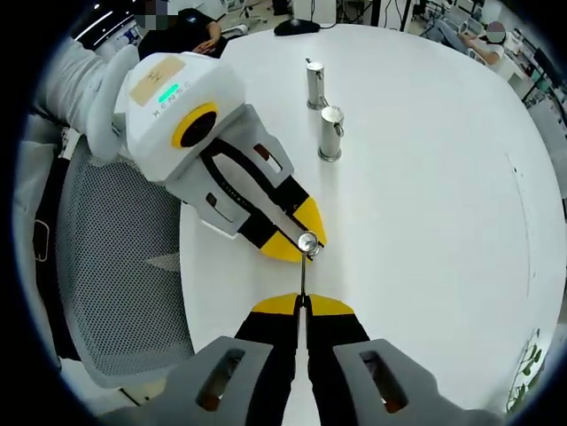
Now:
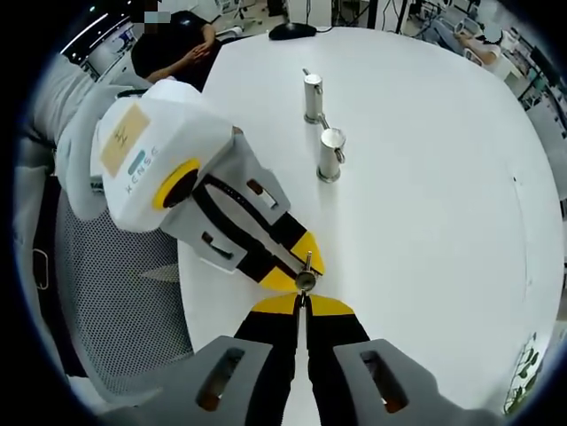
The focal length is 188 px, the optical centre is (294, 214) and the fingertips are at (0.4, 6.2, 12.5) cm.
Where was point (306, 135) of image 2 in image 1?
[309, 119]
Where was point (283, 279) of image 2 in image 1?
[284, 245]
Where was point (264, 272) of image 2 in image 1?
[266, 237]
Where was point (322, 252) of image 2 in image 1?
[323, 221]
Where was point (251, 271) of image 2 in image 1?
[252, 236]
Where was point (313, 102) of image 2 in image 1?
[315, 87]
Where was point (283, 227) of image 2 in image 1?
[287, 191]
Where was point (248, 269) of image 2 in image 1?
[250, 234]
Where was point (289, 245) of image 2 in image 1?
[291, 209]
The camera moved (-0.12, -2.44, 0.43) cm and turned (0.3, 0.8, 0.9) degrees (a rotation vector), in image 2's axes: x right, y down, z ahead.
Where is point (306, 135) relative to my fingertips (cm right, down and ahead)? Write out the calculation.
In image 1: (309, 119)
Lens distortion: too large to triangulate
Estimated depth ≈ 21.1 cm
Right of the camera ≈ 1.4 cm
Down from the camera ≈ -9.5 cm
From the fingertips = (right, down, depth) - fingertips = (1.4, -9.5, 21.1) - (0.4, 6.2, 12.5) = (1.0, -15.7, 8.6) cm
Between the fingers? no
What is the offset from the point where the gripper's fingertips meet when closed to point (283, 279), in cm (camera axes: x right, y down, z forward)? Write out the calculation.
In image 1: (284, 245)
Lens distortion: small
Corrected for the turn = (284, 245) rotated by (-0.3, -0.8, -0.9) degrees = (282, 246)
Disparity in y = 246 - 279 = -33 px
Pixels from centre = 246 - 214 = 32 px
Depth = (focal length · move down - pixels from centre · move ahead) / disparity = (188 · (-2.44) - 32 · 0.43) / (-33) = (-458.72 - 13.76) / (-33) = -472.48 / (-33) = 14.3 cm
Right of the camera ≈ -0.9 cm
Down from the camera ≈ 5.1 cm
From the fingertips = (right, down, depth) - fingertips = (-0.9, 5.1, 14.3) - (0.4, 6.2, 12.5) = (-1.3, -1.1, 1.8) cm
Between the fingers? no
